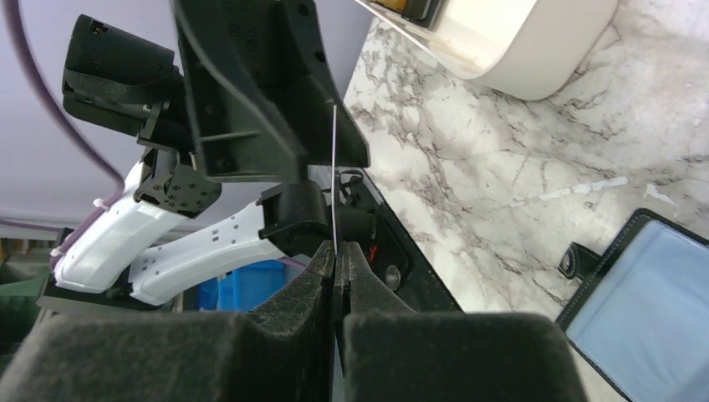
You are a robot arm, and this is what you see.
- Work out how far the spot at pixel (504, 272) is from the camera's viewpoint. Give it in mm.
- 309 mm
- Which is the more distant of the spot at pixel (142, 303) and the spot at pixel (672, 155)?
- the spot at pixel (142, 303)
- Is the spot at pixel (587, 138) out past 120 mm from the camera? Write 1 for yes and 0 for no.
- 1
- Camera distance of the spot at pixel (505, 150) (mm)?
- 322 mm
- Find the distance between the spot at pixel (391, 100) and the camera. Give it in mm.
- 500 mm
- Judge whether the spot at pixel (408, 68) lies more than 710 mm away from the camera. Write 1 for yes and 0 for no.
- 0
